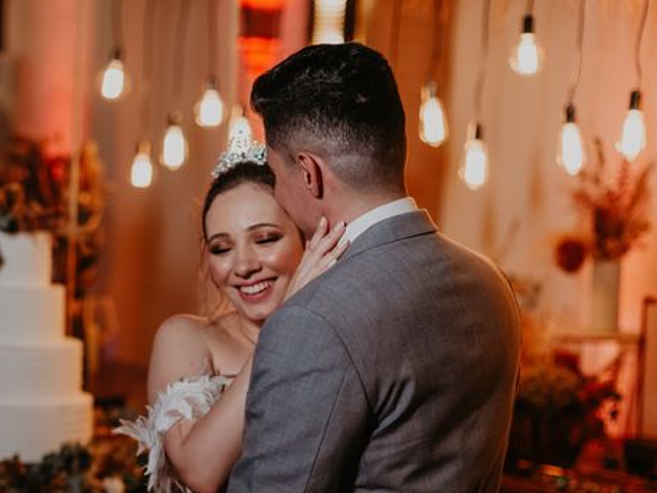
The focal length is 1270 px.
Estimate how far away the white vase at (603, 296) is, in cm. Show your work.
Endpoints: (606, 259), (603, 333)
Physical size: about 33.5 cm
Size in the image = sqrt((606 - 603)^2 + (333 - 259)^2) = 74 px
Depth = focal length * physical size / size in the image = 1270 * 33.5 / 74 = 574.9 cm
